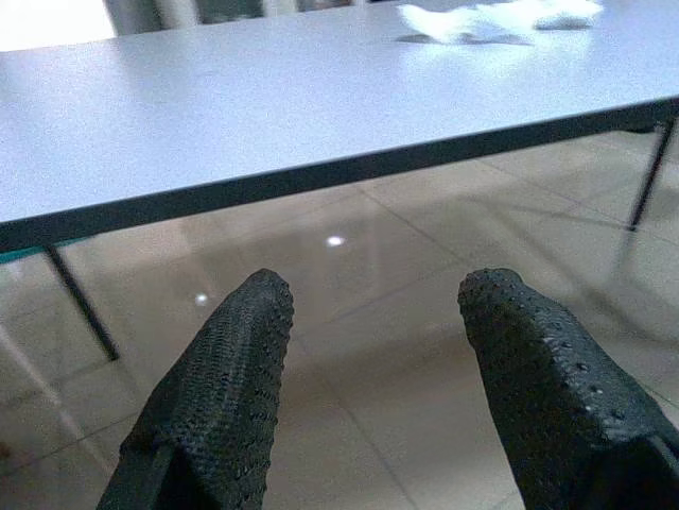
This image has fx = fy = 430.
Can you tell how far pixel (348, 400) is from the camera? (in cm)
roughly 87.4 centimetres
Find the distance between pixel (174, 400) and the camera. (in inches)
roughly 2.4 inches
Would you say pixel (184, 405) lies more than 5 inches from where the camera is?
no
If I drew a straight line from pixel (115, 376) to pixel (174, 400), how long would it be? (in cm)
roughly 104.2 centimetres
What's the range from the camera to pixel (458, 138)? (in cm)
roughly 25.7 centimetres
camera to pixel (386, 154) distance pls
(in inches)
roughly 9.9 inches
